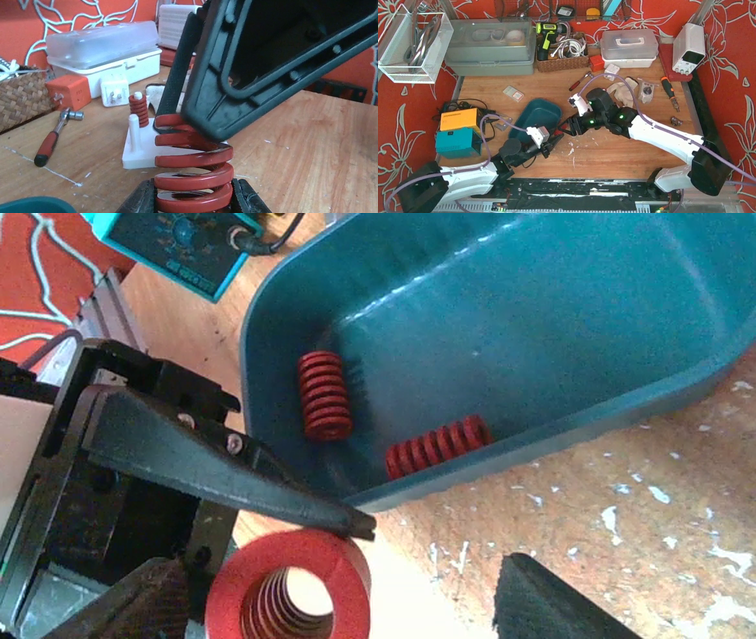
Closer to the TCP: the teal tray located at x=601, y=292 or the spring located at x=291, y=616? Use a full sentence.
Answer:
When the teal tray located at x=601, y=292 and the spring located at x=291, y=616 are compared by distance to the fingertips, the closer is the spring.
